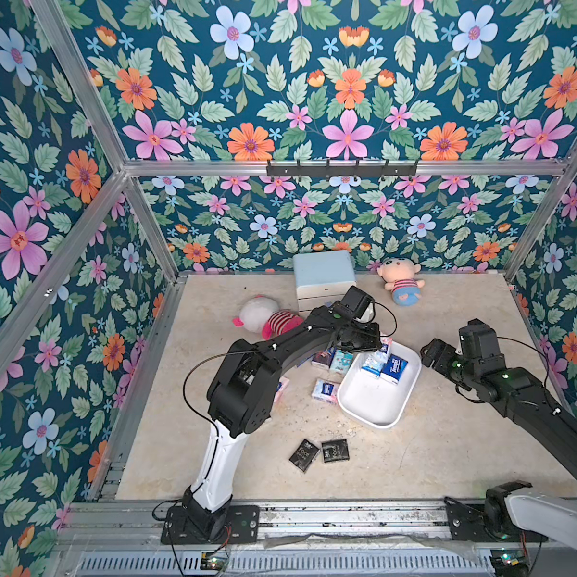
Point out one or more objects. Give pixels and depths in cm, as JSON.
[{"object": "black packet", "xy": [333, 450], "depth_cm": 83.3}, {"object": "black hook rail", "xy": [298, 171], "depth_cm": 93.9}, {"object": "black packet", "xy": [306, 451], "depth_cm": 83.0}]
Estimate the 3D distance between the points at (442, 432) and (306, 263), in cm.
58.5
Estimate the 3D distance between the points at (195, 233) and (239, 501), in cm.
78.8
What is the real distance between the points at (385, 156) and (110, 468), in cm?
105.1
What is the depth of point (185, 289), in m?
1.193
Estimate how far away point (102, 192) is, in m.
0.873
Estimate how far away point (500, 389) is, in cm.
58.5
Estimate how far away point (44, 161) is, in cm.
71.3
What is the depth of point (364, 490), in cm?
80.1
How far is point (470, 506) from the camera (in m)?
0.750
